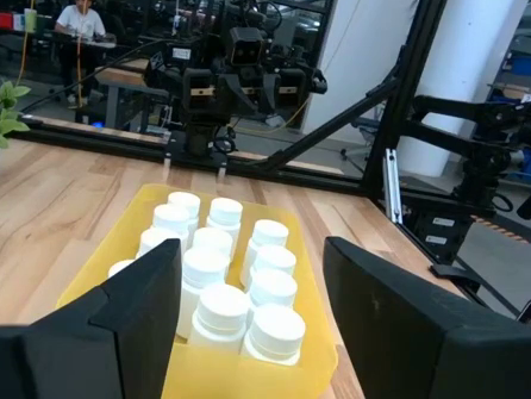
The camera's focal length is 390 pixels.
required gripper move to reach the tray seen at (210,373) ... 1.8 cm left / 12.8 cm down / 8.2 cm forward.
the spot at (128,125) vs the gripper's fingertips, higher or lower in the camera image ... Higher.
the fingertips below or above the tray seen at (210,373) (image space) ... Above.
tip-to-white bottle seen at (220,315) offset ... 1.1 cm left / 11.2 cm down / 11.7 cm forward.
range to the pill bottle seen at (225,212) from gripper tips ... 31.1 cm.
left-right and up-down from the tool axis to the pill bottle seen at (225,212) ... 0.7 cm left / 11.3 cm down.
